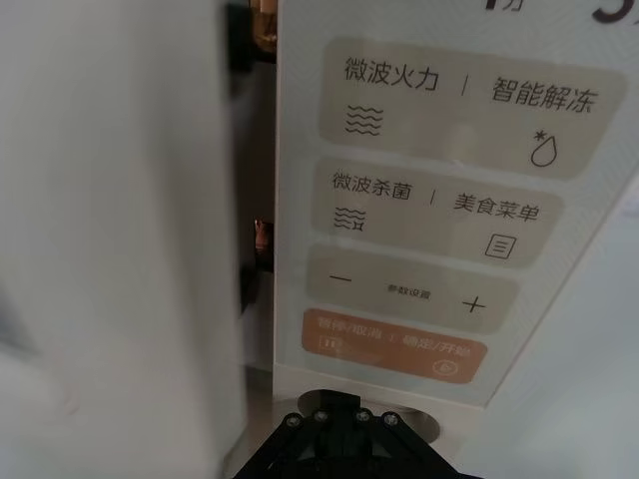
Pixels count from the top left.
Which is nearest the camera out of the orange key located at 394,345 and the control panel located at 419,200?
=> The control panel.
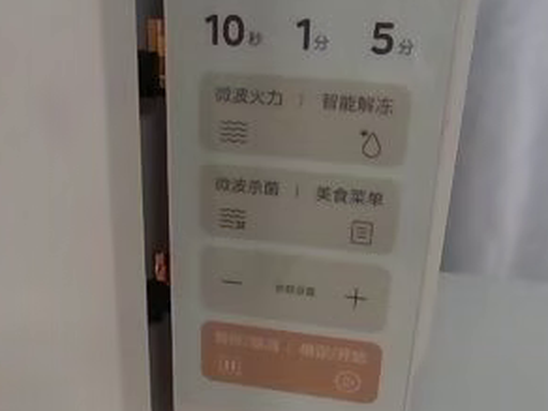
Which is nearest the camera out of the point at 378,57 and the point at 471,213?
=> The point at 378,57.
